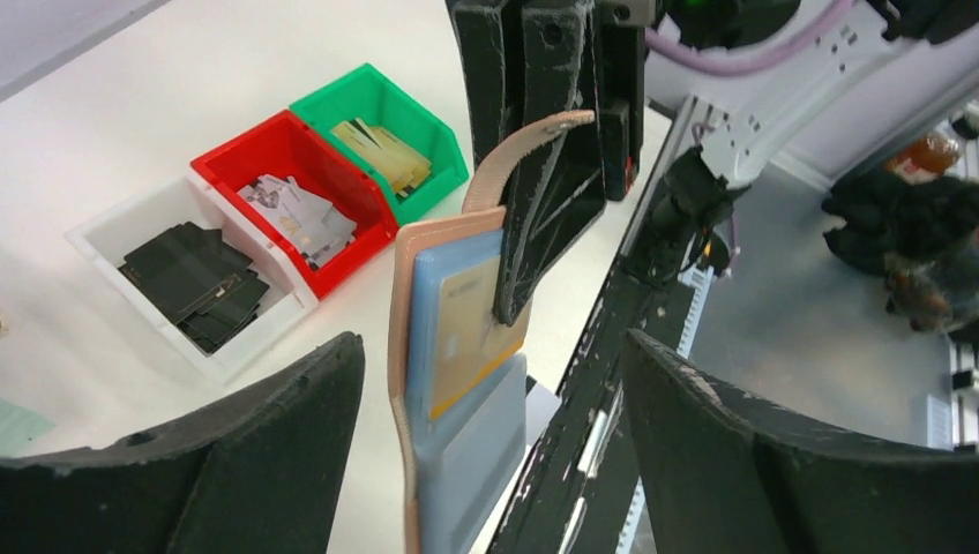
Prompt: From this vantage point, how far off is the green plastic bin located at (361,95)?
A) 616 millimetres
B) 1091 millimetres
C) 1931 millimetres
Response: A) 616 millimetres

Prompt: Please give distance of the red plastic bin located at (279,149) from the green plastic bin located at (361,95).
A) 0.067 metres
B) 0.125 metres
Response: B) 0.125 metres

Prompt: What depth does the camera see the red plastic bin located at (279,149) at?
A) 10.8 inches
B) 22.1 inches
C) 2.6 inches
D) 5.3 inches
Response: B) 22.1 inches

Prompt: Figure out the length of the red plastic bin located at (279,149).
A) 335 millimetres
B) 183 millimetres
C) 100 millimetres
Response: B) 183 millimetres

